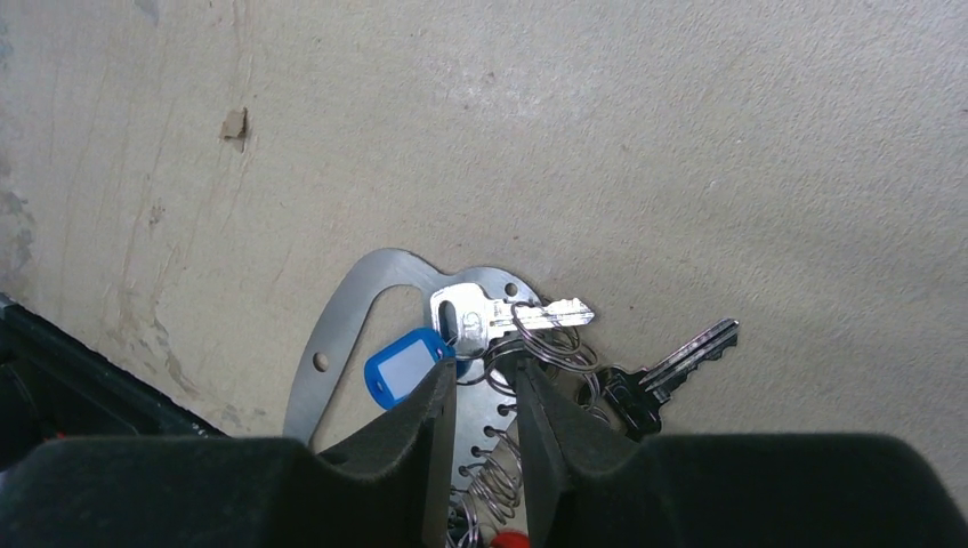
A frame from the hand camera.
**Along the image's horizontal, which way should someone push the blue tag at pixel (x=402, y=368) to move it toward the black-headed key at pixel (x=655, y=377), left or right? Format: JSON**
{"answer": "right"}

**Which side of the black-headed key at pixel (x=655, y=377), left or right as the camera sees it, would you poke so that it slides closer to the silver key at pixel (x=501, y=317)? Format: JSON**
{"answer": "right"}

